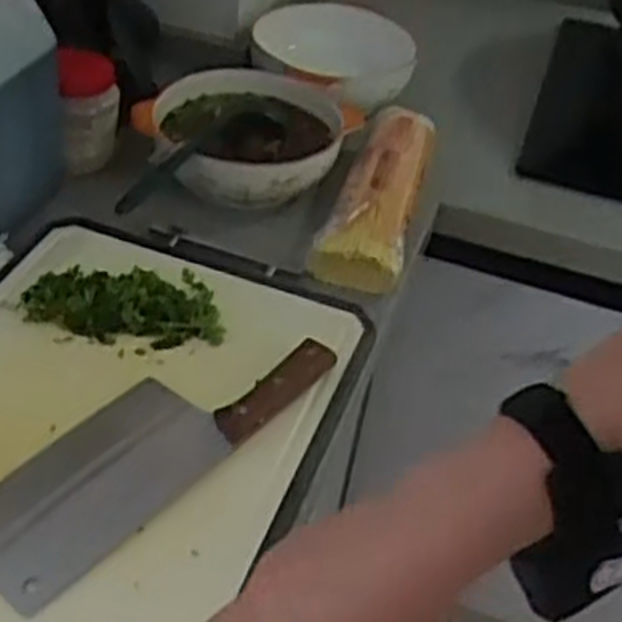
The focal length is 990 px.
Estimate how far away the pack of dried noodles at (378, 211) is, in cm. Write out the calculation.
Edges: (407, 108), (346, 288)
Actual size ≈ 17.9 cm
Apparent size = √((407 - 346)² + (288 - 108)²) = 190 px
Distance from the camera = focal length × actual size / apparent size = 990 × 17.9 / 190 = 93.3 cm
